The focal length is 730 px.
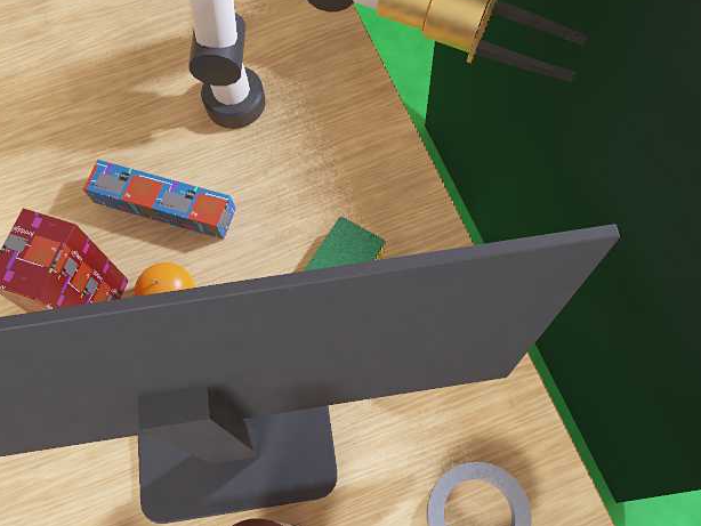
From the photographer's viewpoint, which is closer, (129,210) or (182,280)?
(182,280)

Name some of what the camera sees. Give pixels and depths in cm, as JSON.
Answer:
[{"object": "box", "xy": [160, 199], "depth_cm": 90.3}, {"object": "monitor", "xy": [271, 364], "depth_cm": 54.4}]

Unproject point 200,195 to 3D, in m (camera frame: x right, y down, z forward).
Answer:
(-0.186, -0.084, 0.903)

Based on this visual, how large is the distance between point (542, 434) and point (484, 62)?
87.4 centimetres

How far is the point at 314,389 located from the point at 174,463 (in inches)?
10.22

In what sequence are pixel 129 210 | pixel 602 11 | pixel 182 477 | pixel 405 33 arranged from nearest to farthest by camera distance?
pixel 182 477
pixel 129 210
pixel 602 11
pixel 405 33

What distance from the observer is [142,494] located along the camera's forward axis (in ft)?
2.648

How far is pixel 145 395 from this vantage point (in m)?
0.576

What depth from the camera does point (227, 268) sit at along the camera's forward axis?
91.0 cm

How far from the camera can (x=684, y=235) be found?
3.295 ft

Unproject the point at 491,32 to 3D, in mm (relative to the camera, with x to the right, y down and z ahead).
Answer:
(267, -437, 1375)

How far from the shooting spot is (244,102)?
37.64 inches

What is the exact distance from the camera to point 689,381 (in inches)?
45.00

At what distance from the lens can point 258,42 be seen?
103.2 centimetres

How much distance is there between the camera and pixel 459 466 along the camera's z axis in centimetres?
79.4

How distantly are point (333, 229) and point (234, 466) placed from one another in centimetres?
29.8

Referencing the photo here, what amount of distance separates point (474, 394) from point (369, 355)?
12.60 inches

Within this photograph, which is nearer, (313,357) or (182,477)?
(313,357)
